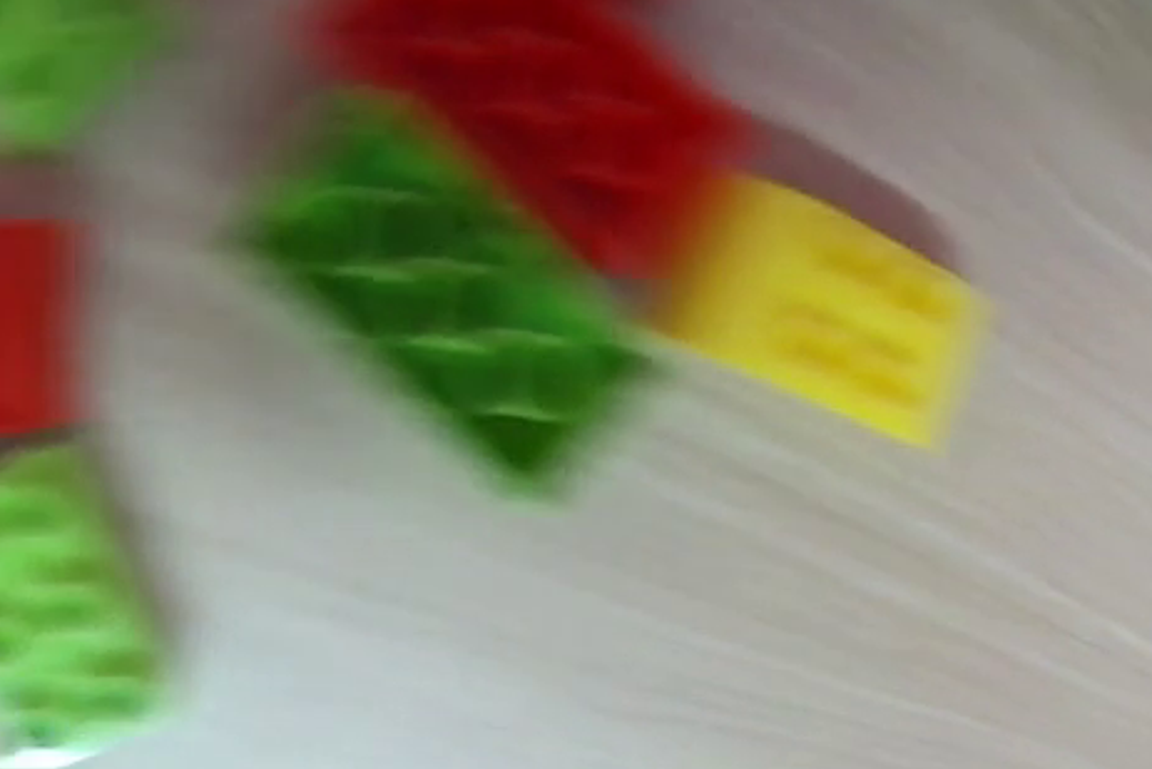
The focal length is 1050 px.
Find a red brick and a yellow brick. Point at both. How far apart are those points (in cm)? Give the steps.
Red brick: pixel (516, 100), depth ≈ 14.9 cm
Yellow brick: pixel (824, 309), depth ≈ 17.5 cm
Gap across the image ≈ 5.7 cm
Depth gap = 17.5 - 14.9 = 2.6 cm
Distance = √(gap across the image² + depth gap²) = √(5.7² + 2.6²) = 6.3 cm
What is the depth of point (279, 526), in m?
0.17
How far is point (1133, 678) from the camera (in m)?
0.25
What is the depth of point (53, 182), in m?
0.14
